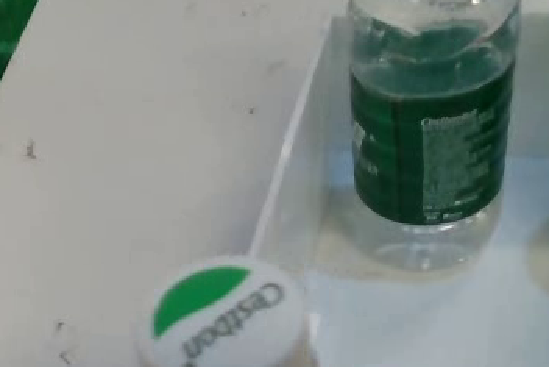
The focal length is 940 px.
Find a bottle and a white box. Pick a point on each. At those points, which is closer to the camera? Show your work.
Bottle: at (434, 2), depth: about 31.2 cm
White box: at (510, 359), depth: about 37.6 cm
Depths: 31.2 < 37.6
Closer: bottle
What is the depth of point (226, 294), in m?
0.170
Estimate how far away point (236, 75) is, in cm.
53.4
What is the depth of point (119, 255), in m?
0.461
